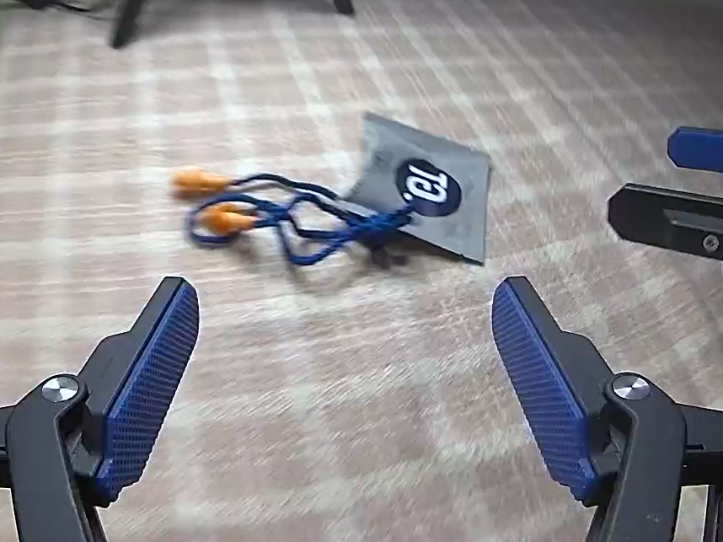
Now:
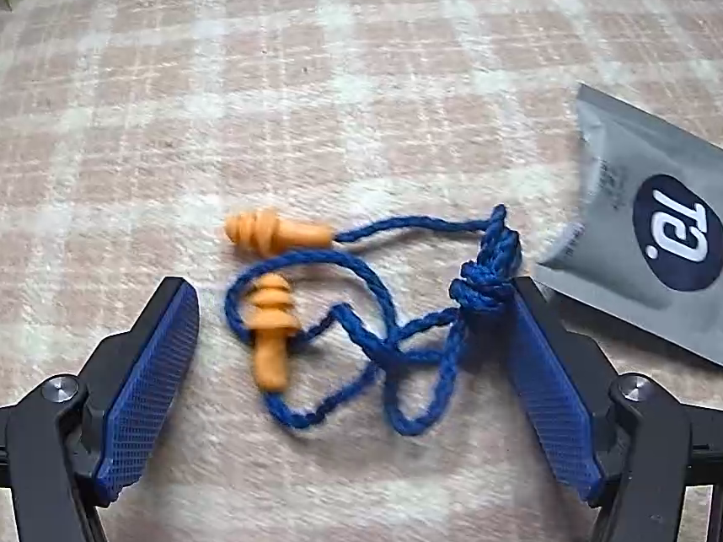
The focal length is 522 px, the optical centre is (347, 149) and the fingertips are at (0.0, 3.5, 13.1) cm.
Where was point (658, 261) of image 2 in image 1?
[411, 199]
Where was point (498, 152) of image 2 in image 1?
[319, 144]
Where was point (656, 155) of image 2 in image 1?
[412, 147]
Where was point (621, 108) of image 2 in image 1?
[389, 123]
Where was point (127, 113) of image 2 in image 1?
[97, 124]
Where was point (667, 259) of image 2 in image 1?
[419, 200]
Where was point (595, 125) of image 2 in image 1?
[371, 131]
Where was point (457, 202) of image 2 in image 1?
[296, 169]
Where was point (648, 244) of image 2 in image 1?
[405, 193]
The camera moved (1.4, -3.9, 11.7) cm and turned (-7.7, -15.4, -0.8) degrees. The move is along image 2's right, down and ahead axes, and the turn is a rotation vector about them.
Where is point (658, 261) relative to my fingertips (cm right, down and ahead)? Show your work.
In image 1: (411, 199)
Lens distortion: too large to triangulate
Depth ≈ 11.9 cm
Right of the camera ≈ 8.3 cm
Down from the camera ≈ 3.0 cm
From the fingertips = (right, down, depth) - fingertips = (8.3, 3.0, 11.9) - (0.0, 3.5, 13.1) = (8.3, -0.5, -1.2) cm
Between the fingers? no
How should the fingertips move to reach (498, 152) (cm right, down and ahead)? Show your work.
In image 1: (319, 144)
Lens distortion: small
With the camera's turn undone = (319, 144) rotated by (7.7, 15.4, 0.8) degrees = (462, 73)
Shift in y = 73 - 152 = -79 px
Pixels from centre = 73 - 149 = -76 px
Depth = (focal length · move down - pixels from centre · move ahead) / shift = (522 · (-3.9) - (-76) · 11.7) / (-79) = (-2035.8 - (-889.2)) / (-79) = -1146.6 / (-79) = 14.5 cm
Right of the camera = (x - centre x) · depth / focal length = (498 - 347) · 14.5 / 522 = 4.2 cm
Down from the camera = (y - centre y) · depth / focal length = (152 - 149) · 14.5 / 522 = 0.1 cm
From the fingertips = (right, down, depth) - fingertips = (4.2, 0.1, 14.5) - (0.0, 3.5, 13.1) = (4.2, -3.4, 1.4) cm
Between the fingers? no
